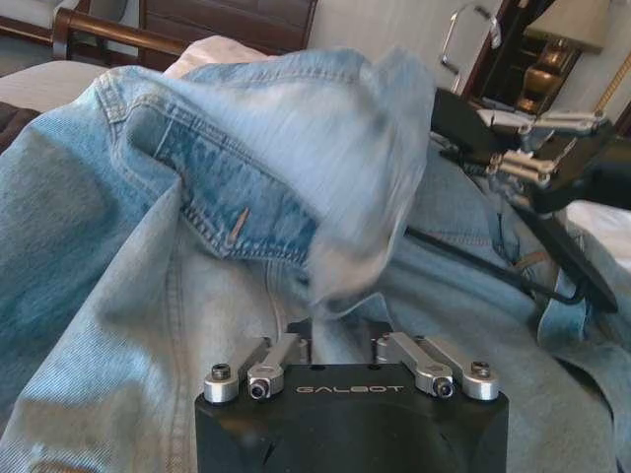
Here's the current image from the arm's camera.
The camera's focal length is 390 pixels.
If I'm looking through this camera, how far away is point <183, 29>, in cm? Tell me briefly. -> About 269 cm from the camera.
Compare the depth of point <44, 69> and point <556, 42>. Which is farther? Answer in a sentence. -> Point <556, 42> is farther.
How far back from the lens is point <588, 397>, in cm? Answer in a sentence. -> Point <588, 397> sits about 30 cm away.
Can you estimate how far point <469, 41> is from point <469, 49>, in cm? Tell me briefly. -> Just about 6 cm.
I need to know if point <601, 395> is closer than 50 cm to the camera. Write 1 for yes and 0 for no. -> 1
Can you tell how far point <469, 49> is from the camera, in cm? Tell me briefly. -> Estimated at 342 cm.
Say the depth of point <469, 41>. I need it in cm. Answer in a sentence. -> The depth is 338 cm.
